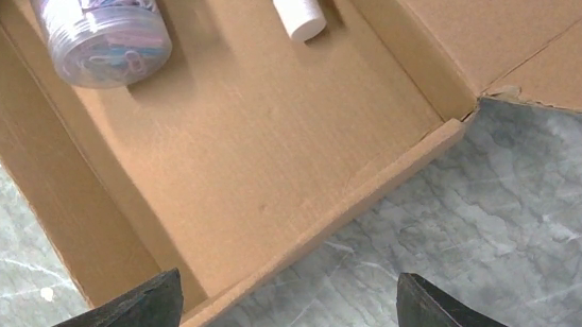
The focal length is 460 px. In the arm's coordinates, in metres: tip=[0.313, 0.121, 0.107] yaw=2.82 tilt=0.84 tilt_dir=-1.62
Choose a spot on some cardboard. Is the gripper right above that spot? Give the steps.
Cardboard: at (200, 170)
Going straight down, the gripper lands at: (351, 250)
Error right in the picture ≈ -0.087 m
Error up in the picture ≈ 0.043 m
Picture right, in the arm's axes = (cos(yaw), sin(yaw)) = (cos(2.82), sin(2.82)) = (-0.949, 0.316)
Picture up, in the arm's axes = (-sin(yaw), cos(yaw)) = (-0.316, -0.949)
Move = error right · picture right + error up · picture up = -0.087 · (-0.949, 0.316) + 0.043 · (-0.316, -0.949) = (0.069, -0.068) m
New position = tip + move = (0.313, 0.121) + (0.069, -0.068) = (0.382, 0.053) m
Distance to move = √(0.069² + (-0.068)²) = 0.097 m
Lined up (within 0.02 m)? 0.097 ≥ 0.02, so no
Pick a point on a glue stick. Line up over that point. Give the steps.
Glue stick: at (296, 5)
Going straight down, the gripper lands at: (351, 250)
Error right in the picture ≈ -0.023 m
Error up in the picture ≈ 0.119 m
Picture right, in the arm's axes = (cos(yaw), sin(yaw)) = (cos(2.82), sin(2.82)) = (-0.949, 0.316)
Picture up, in the arm's axes = (-sin(yaw), cos(yaw)) = (-0.316, -0.949)
Move = error right · picture right + error up · picture up = -0.023 · (-0.949, 0.316) + 0.119 · (-0.316, -0.949) = (-0.016, -0.120) m
New position = tip + move = (0.313, 0.121) + (-0.016, -0.120) = (0.297, 0.001) m
Distance to move = √((-0.016)² + (-0.120)²) = 0.121 m
Lined up already (within 0.02 m)? 0.121 ≥ 0.02, so no
